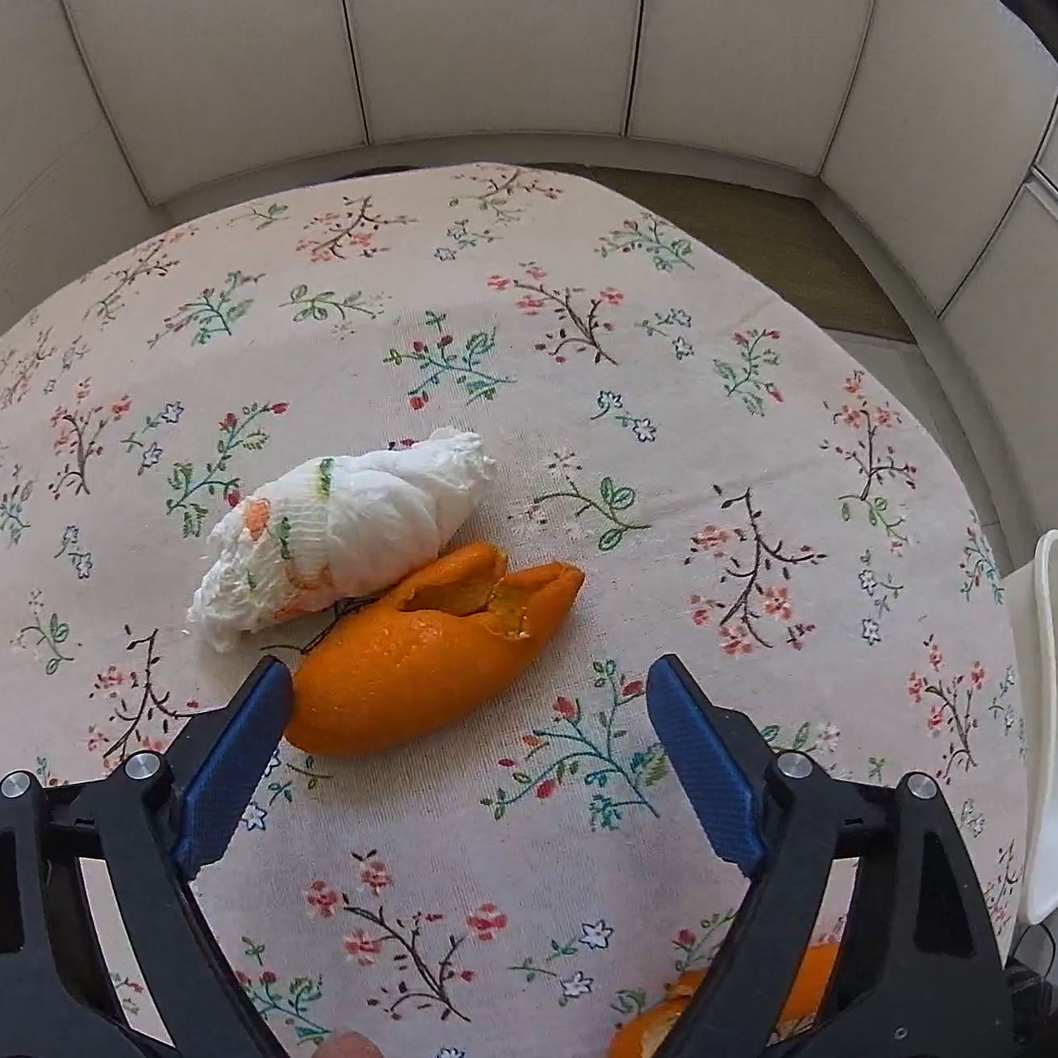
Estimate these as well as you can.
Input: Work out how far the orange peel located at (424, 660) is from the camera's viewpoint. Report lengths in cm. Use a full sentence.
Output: From the viewpoint of this photo, the orange peel located at (424, 660) is 11.3 centimeters away.
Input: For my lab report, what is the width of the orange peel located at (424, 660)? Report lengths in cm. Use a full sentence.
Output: The breadth of the orange peel located at (424, 660) is about 3.6 centimeters.
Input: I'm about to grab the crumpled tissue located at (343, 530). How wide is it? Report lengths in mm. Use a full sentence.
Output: For the crumpled tissue located at (343, 530), the width is 36 millimeters.
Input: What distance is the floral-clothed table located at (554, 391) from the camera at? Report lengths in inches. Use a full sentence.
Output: Along the camera's viewing axis, the floral-clothed table located at (554, 391) is 6.4 inches out.
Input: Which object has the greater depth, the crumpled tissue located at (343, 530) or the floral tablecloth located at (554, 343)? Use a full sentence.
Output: From the camera's viewpoint, the farther of the crumpled tissue located at (343, 530) and the floral tablecloth located at (554, 343) is the floral tablecloth.
